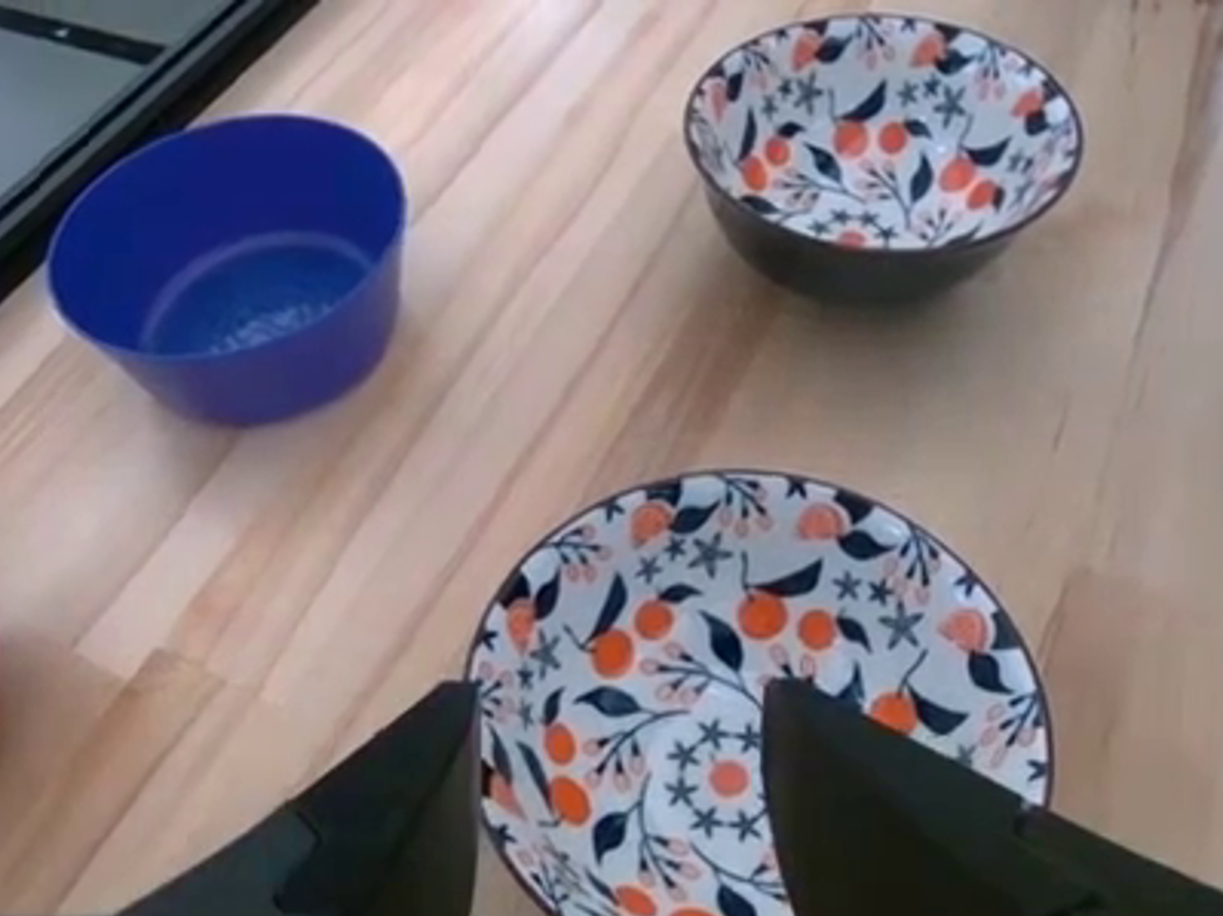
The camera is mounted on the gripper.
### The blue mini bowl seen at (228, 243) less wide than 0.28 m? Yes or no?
Yes.

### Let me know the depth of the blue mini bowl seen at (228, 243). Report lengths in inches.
About 14.8 in.

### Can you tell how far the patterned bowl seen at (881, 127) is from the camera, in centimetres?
About 35.4 cm.

